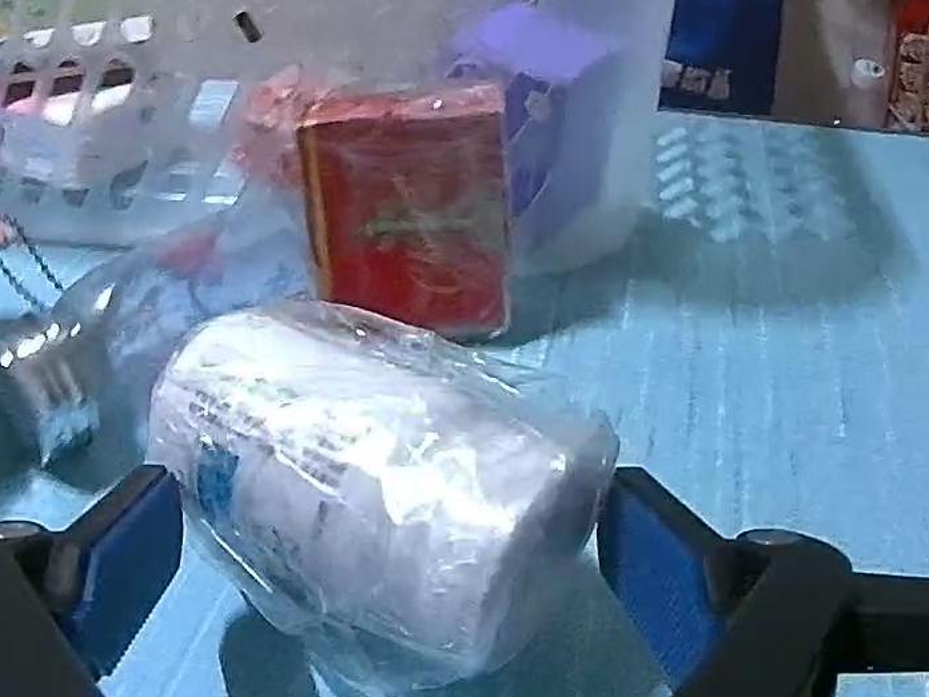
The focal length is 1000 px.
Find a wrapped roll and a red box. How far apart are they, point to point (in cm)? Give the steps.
Wrapped roll: at (385, 496), depth ≈ 12.5 cm
Red box: at (405, 215), depth ≈ 23.7 cm
Offset across the image ≈ 4.0 cm
Depth offset = 23.7 - 12.5 = 11.2 cm
Distance = sqrt(offset across the image^2 + depth offset^2) = sqrt(4.0^2 + 11.2^2) = 11.9 cm
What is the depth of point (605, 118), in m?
0.25
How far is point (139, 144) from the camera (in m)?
0.28
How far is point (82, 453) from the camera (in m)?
0.21
